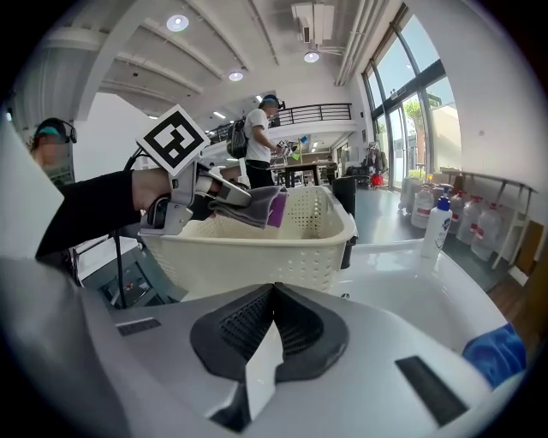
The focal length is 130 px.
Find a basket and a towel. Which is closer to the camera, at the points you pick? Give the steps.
Basket: at (217, 254), depth ≈ 12.9 cm
Towel: at (265, 209), depth ≈ 22.6 cm
Compare the depths: 12.9 < 22.6
Closer: basket
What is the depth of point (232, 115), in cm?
492.5
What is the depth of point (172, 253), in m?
0.161
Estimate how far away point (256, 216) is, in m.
0.228
